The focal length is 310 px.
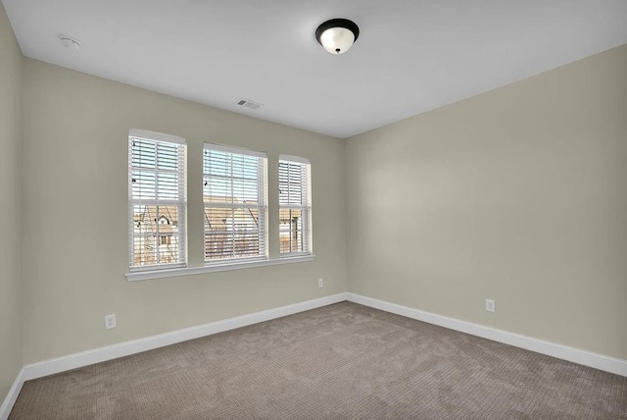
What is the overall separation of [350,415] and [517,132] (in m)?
3.00

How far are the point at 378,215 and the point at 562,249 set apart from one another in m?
2.19

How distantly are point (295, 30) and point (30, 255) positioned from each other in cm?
280

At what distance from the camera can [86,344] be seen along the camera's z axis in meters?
2.80

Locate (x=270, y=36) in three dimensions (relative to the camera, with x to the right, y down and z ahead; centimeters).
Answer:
(-32, -130, 234)

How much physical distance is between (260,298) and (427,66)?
321 centimetres

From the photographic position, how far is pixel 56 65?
2.73 m

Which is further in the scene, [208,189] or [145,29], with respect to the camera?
[208,189]

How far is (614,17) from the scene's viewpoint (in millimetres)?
2170

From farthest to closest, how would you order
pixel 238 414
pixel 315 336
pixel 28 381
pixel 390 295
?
1. pixel 390 295
2. pixel 315 336
3. pixel 28 381
4. pixel 238 414

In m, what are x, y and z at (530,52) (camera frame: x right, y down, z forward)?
(1.82, -1.32, 2.60)

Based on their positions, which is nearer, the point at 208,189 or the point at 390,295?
the point at 208,189

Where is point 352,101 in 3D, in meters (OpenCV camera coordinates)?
(0.45, -1.25, 3.58)

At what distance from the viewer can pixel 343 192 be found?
16.8ft

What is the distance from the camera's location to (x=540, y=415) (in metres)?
2.01

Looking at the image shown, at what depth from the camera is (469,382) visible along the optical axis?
95.9 inches

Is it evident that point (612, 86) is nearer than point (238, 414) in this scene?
No

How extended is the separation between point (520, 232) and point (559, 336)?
986 mm

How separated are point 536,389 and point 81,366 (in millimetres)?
3744

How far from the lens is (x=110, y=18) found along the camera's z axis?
2.12 metres

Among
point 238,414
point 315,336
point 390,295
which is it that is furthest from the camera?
point 390,295

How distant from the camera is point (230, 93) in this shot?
10.9 feet

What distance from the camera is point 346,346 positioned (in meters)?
3.16
